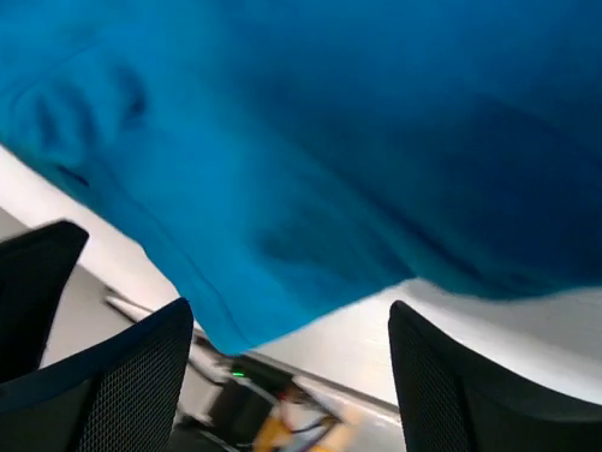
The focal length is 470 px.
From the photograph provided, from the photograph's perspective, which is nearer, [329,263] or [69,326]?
[329,263]

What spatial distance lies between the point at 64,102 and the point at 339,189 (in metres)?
0.10

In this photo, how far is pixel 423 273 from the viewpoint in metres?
0.13

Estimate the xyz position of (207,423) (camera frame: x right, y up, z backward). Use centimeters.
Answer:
(-9.3, -19.7, -45.8)

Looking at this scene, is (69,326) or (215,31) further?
(69,326)

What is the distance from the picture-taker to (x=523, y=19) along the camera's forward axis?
68 millimetres

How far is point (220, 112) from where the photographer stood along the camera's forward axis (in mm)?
126

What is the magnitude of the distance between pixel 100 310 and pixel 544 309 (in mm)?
719

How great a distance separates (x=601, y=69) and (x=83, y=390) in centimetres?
9.4

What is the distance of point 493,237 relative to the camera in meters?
0.11

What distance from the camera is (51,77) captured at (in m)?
0.15

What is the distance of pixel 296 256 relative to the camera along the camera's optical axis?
0.550 ft

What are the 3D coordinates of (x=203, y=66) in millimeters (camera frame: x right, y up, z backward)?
(-23, 38, -115)

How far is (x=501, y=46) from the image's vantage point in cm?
7.2

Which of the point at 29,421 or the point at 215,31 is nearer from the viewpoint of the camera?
the point at 29,421

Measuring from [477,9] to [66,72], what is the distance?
0.12 metres

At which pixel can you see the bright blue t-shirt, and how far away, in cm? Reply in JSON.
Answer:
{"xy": [346, 116], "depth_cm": 10.2}

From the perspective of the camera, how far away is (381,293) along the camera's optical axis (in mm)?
164
